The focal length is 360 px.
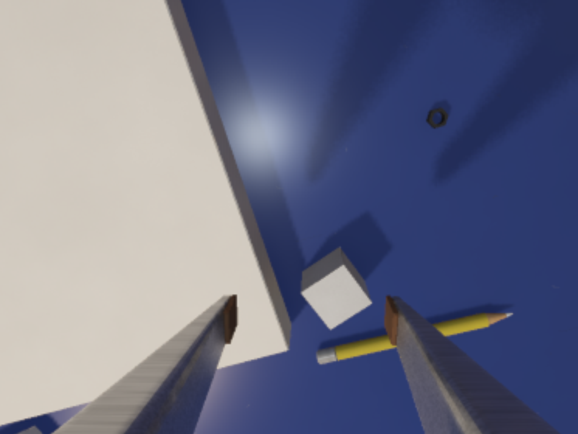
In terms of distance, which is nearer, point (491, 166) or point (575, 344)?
point (491, 166)

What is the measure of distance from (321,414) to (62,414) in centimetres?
17.6

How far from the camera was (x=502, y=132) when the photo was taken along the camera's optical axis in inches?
7.48

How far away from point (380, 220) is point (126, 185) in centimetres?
13.8

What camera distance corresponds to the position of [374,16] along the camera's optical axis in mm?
180

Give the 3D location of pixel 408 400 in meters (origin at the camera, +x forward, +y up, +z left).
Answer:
(0.240, -0.127, -0.083)

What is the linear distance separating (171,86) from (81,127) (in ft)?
0.157

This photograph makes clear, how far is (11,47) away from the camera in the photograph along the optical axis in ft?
0.555

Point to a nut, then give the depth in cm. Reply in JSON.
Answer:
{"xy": [443, 118], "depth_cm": 18.7}

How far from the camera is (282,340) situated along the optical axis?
201 mm

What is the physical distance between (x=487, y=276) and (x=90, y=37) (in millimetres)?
246

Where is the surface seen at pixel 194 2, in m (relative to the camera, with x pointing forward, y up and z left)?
(0.184, 0.109, 0.047)

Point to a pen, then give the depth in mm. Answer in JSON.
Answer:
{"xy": [383, 341], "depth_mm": 221}

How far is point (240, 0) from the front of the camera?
7.18 inches

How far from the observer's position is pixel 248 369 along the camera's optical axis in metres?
0.240

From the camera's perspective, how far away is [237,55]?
0.189m

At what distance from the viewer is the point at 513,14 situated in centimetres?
17.5

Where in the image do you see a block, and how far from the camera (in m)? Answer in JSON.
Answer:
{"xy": [335, 289], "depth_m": 0.191}

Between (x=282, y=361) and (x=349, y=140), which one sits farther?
(x=282, y=361)

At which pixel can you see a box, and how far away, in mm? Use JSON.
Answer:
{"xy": [70, 172], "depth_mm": 183}
